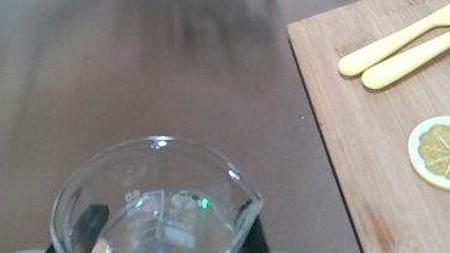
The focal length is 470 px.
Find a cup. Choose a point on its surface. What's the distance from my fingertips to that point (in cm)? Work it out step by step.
Where the fingertips would meet: pixel (171, 230), depth ≈ 16.4 cm
Cup: pixel (152, 220), depth ≈ 15.4 cm
Forward = object depth - fingertip depth = 15.4 - 16.4 = -1.0 cm
Right of the fingertips ≈ -0.6 cm
Down from the fingertips ≈ -0.7 cm
Total distance = sqrt(forward^2 + right^2 + down^2) = sqrt((-1.0)^2 + (-0.6)^2 + (-0.7)^2) = 1.4 cm
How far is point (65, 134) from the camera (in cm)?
50.3
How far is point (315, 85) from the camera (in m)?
0.41
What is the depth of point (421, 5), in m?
0.43
